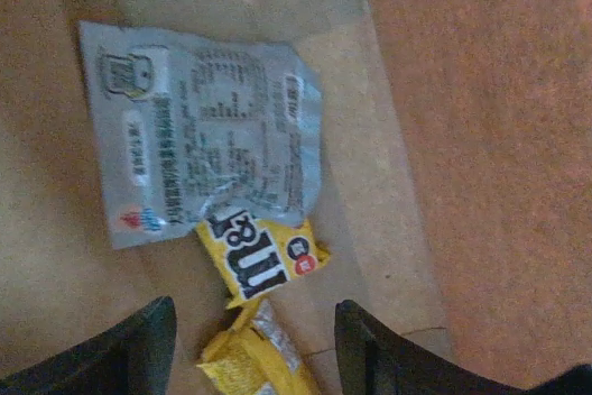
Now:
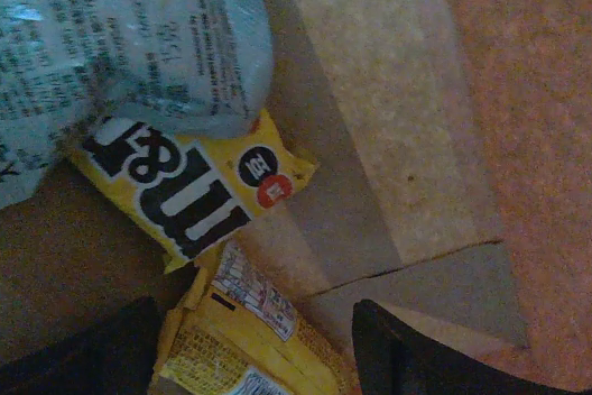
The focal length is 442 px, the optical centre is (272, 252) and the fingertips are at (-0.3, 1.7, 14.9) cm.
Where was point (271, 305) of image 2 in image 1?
[285, 346]
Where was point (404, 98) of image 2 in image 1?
[386, 226]
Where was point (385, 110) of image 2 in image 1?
[375, 232]
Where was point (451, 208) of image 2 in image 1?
[412, 300]
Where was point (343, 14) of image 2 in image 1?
[356, 177]
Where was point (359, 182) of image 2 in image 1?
[355, 272]
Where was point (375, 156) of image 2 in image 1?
[366, 258]
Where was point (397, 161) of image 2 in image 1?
[379, 263]
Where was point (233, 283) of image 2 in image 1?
[265, 324]
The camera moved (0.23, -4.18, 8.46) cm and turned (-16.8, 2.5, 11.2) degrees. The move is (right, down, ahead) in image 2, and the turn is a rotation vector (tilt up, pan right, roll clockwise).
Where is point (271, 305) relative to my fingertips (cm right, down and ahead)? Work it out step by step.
Same point in image 1: (285, 346)
Lens distortion: small
With the camera's turn undone = (285, 346) rotated by (16.8, -2.5, -11.2) degrees = (271, 213)
Shift in y = 213 - 305 = -92 px
Pixels from centre = 213 - 252 = -39 px
Depth = (focal length · move down - pixels from centre · move ahead) / shift = (442 · (-4.18) - (-39) · 8.46) / (-92) = (-1847.56 - (-329.94)) / (-92) = -1517.62 / (-92) = 16.5 cm
Right of the camera = (x - centre x) · depth / focal length = (271 - 272) · 16.5 / 442 = 0.0 cm
Down from the camera = (y - centre y) · depth / focal length = (305 - 252) · 16.5 / 442 = 2.0 cm
From the fingertips = (right, down, depth) - fingertips = (0.0, 2.0, 16.5) - (-0.3, 1.7, 14.9) = (0.3, 0.3, 1.6) cm
Between the fingers? maybe
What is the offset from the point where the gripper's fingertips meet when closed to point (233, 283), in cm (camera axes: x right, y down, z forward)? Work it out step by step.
Same point in image 1: (265, 324)
Lens distortion: small
With the camera's turn undone = (265, 324) rotated by (16.8, -2.5, -11.2) degrees = (247, 196)
Shift in y = 196 - 283 = -87 px
Pixels from centre = 196 - 252 = -56 px
Depth = (focal length · move down - pixels from centre · move ahead) / shift = (442 · (-4.18) - (-56) · 8.46) / (-87) = (-1847.56 - (-473.76)) / (-87) = -1373.8 / (-87) = 15.8 cm
Right of the camera = (x - centre x) · depth / focal length = (233 - 272) · 15.8 / 442 = -1.4 cm
Down from the camera = (y - centre y) · depth / focal length = (283 - 252) · 15.8 / 442 = 1.1 cm
From the fingertips = (right, down, depth) - fingertips = (-1.4, 1.1, 15.8) - (-0.3, 1.7, 14.9) = (-1.1, -0.6, 0.9) cm
Between the fingers? maybe
